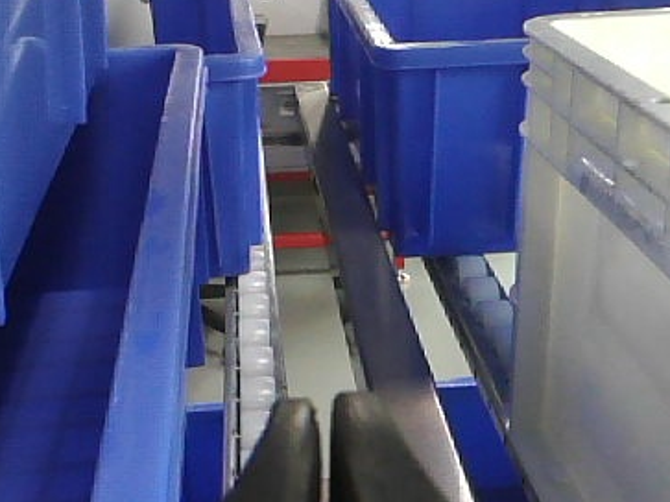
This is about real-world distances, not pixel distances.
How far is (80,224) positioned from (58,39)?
21.3cm

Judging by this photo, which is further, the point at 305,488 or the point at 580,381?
the point at 580,381

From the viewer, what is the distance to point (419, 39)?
103.5 cm

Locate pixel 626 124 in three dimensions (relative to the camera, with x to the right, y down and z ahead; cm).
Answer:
(10.0, -4.3, 31.1)

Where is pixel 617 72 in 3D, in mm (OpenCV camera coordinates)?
(102, -65, 330)

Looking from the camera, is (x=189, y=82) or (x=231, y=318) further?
(x=231, y=318)

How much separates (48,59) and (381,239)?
0.963 feet

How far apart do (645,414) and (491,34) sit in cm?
77.8

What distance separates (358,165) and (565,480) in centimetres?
43.3

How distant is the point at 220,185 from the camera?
0.610 metres

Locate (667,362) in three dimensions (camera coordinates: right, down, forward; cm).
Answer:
(11.1, 3.7, 30.7)

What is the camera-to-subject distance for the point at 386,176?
0.675 m

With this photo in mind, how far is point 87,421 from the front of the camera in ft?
1.589

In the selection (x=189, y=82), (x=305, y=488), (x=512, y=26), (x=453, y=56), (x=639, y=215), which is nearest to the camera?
(x=305, y=488)

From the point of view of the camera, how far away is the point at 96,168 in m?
0.597

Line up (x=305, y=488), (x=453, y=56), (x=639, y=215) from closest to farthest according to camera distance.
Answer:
(x=305, y=488) < (x=639, y=215) < (x=453, y=56)

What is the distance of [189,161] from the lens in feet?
1.255

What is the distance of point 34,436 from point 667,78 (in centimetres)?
36.2

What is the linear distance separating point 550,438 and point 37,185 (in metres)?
0.269

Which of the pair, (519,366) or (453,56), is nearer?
(519,366)

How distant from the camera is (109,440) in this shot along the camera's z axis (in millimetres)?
219

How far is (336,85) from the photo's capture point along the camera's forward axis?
955 millimetres

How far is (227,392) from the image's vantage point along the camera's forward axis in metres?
0.574
